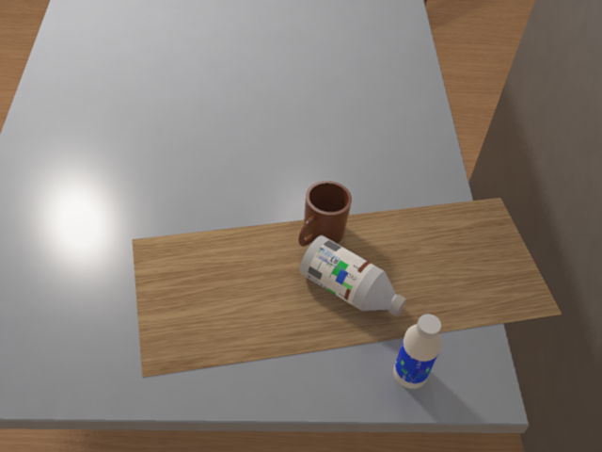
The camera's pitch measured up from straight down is 41 deg.
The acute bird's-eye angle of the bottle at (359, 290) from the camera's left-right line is 35 deg.
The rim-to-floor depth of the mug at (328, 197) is 3.1 in.
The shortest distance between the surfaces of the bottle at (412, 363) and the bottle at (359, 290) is 2.1 in.
